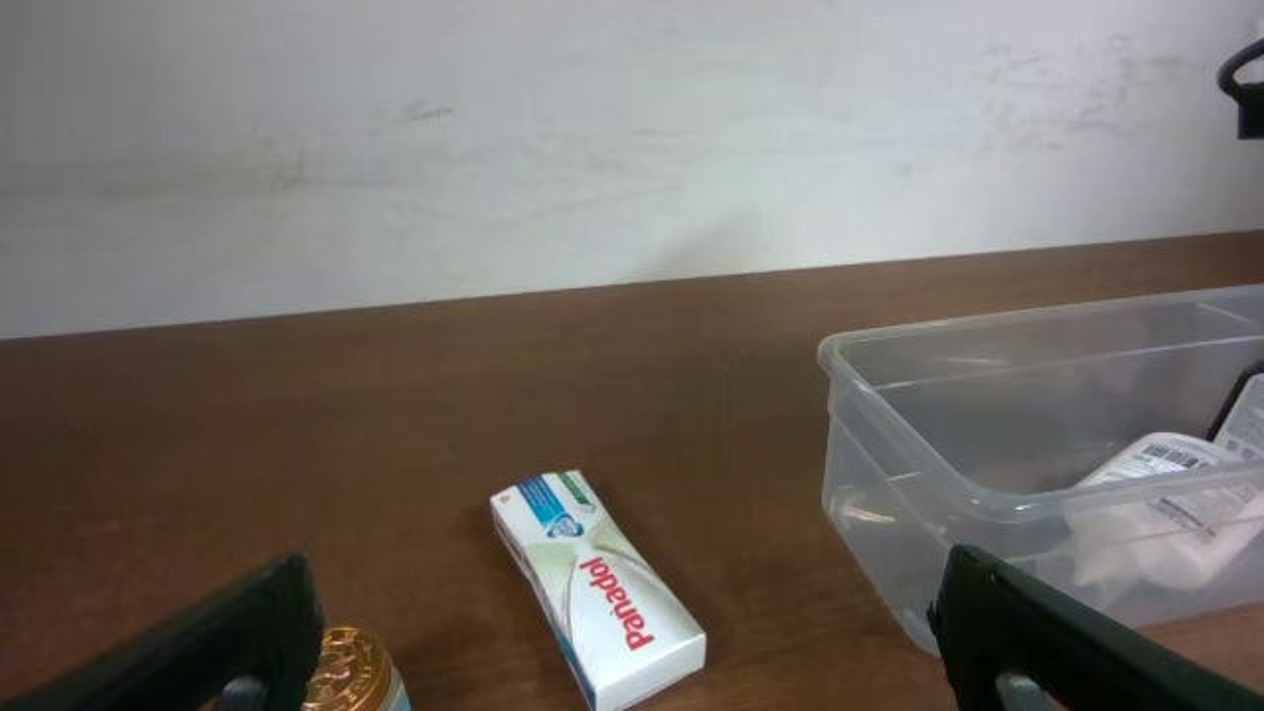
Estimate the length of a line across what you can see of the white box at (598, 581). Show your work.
Actual size ≈ 4.8 cm
Edges: (546, 609), (642, 559)
Size in pixels = √((642 - 546)² + (609 - 559)²) = 108 px
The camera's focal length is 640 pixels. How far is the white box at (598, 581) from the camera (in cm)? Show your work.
Distance = focal length × actual size / size in pixels = 640 × 4.8 / 108 = 28.4 cm
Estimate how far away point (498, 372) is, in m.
0.499
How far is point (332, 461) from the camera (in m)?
0.406
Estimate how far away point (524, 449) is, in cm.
41.3
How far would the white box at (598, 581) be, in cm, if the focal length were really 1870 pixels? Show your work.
Distance = focal length × actual size / size in pixels = 1870 × 4.8 / 108 = 83.1 cm
